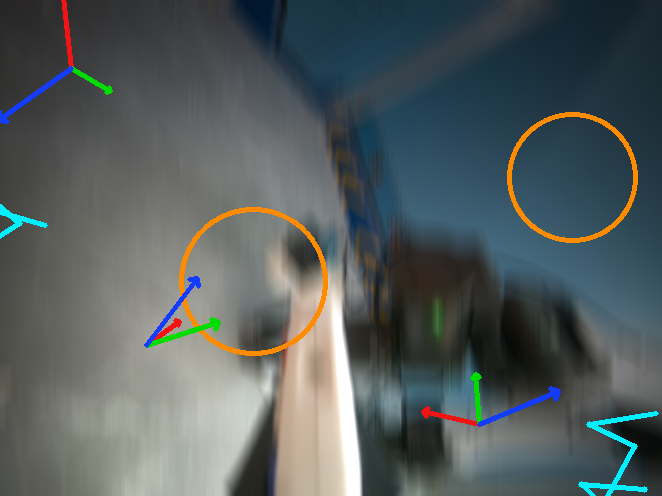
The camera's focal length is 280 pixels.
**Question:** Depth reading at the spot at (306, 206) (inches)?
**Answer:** 21.8

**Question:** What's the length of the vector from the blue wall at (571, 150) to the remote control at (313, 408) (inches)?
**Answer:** 34.4

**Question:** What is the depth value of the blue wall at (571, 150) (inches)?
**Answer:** 26.9

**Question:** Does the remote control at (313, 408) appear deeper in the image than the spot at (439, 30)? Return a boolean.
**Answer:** false

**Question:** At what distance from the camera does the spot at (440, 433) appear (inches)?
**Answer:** 17.1

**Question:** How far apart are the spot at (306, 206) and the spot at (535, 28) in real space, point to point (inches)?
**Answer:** 28.5

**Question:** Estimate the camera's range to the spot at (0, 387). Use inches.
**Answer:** 5.1

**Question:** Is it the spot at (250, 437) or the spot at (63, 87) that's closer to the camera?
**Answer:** spot at (63, 87)

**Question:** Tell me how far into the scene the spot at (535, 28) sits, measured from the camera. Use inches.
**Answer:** 28.3

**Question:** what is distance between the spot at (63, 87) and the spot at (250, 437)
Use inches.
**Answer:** 12.6

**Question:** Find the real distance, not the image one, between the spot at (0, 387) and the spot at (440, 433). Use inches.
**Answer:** 19.3

